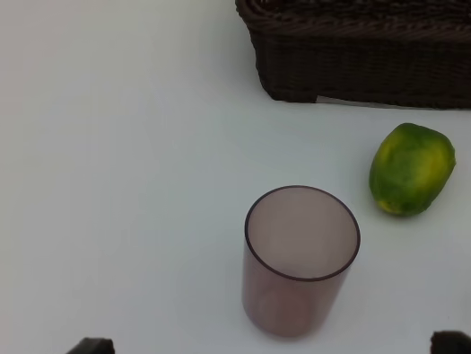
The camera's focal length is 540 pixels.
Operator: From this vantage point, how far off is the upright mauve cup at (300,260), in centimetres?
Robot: 38.6 cm or so.
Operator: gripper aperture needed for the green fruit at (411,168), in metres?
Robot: Somewhere near 0.059 m.
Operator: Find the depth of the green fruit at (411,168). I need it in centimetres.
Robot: 42.8 cm.
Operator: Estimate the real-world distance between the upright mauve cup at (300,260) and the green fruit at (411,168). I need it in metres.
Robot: 0.121 m
